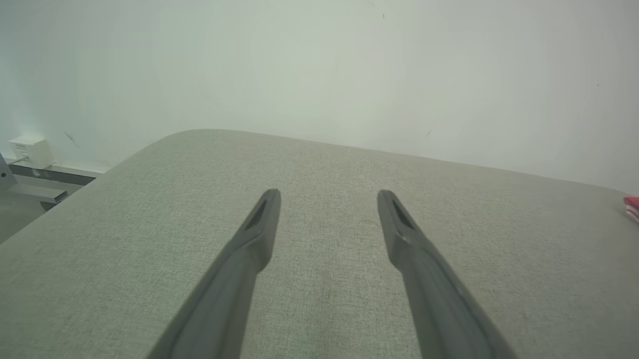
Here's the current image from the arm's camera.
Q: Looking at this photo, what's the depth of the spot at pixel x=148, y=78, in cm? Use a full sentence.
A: The depth of the spot at pixel x=148, y=78 is 59.2 cm.
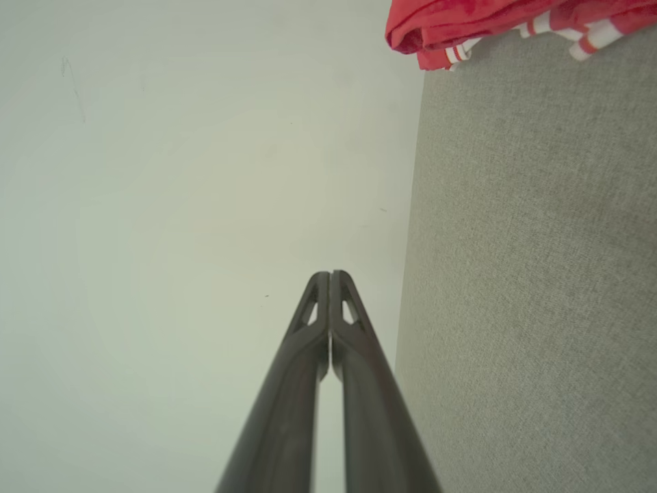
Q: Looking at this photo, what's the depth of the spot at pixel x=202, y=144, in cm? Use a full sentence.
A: The depth of the spot at pixel x=202, y=144 is 47.4 cm.
